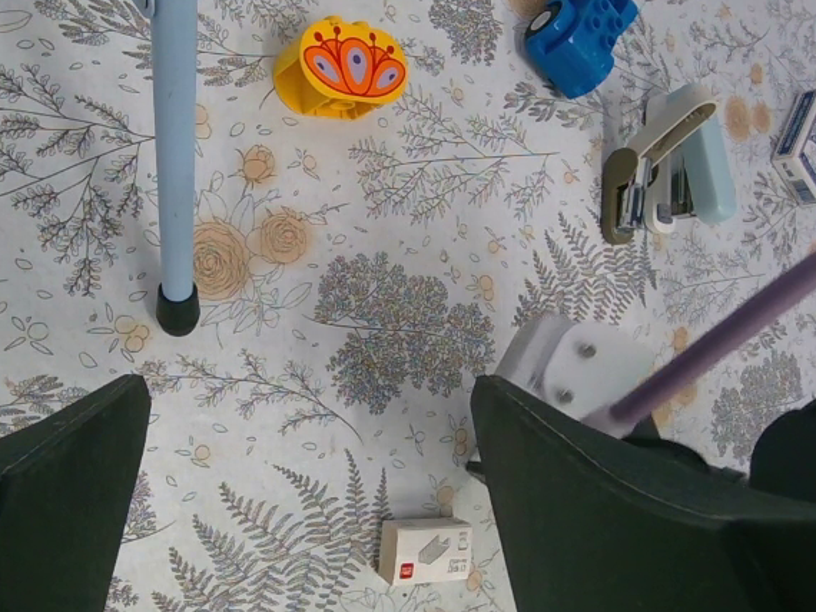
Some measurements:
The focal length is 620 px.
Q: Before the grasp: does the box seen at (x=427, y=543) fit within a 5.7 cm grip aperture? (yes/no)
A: Yes.
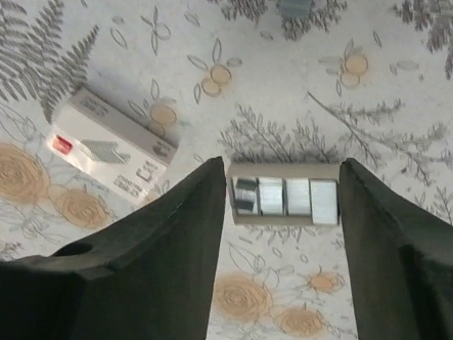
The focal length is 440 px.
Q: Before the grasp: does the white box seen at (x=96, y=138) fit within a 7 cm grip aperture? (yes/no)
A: Yes.
